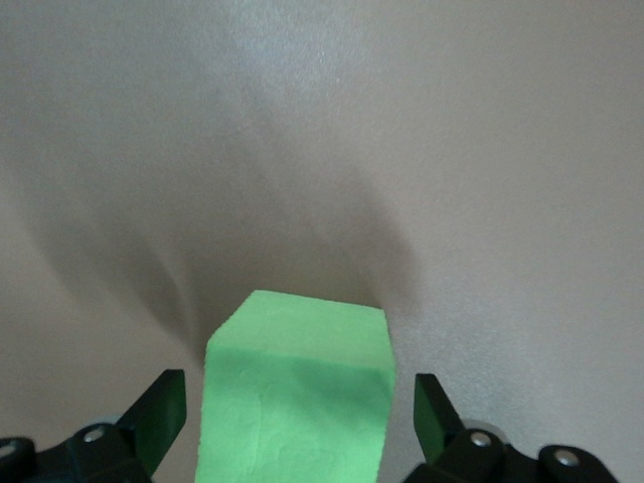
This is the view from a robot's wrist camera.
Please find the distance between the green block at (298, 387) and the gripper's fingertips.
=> 4.7 centimeters
